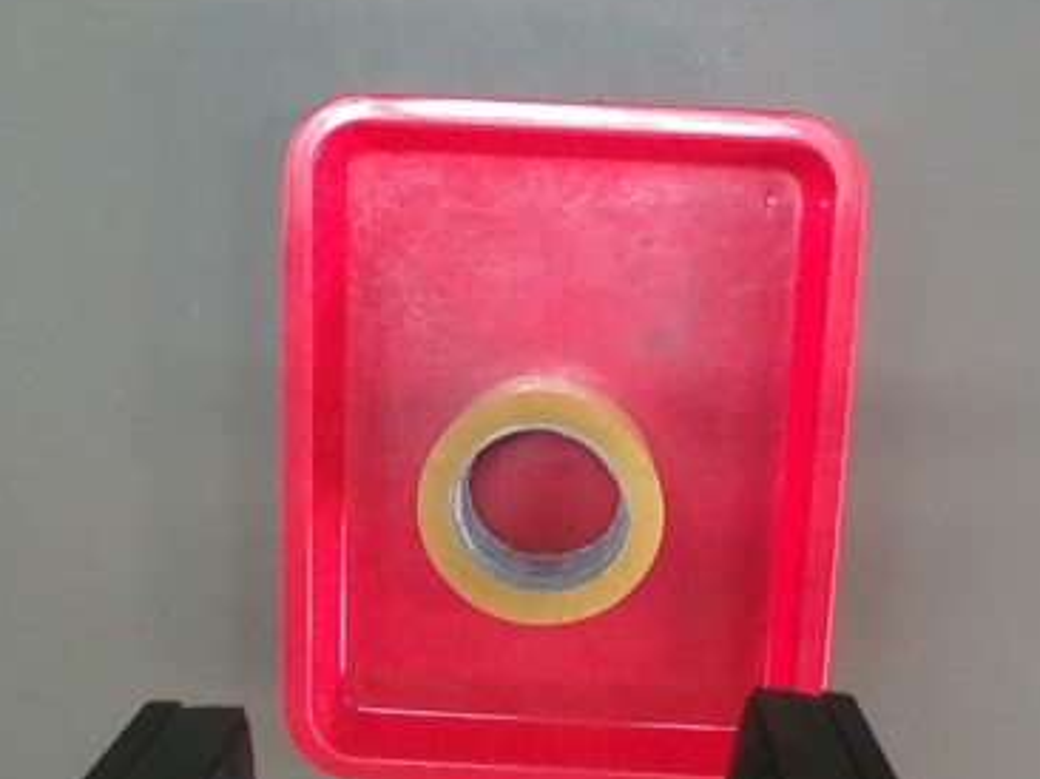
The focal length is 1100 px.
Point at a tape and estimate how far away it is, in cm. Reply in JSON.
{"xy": [541, 595], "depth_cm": 51.4}
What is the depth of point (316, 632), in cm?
54.7
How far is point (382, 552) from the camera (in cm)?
55.9
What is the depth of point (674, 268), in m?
0.54
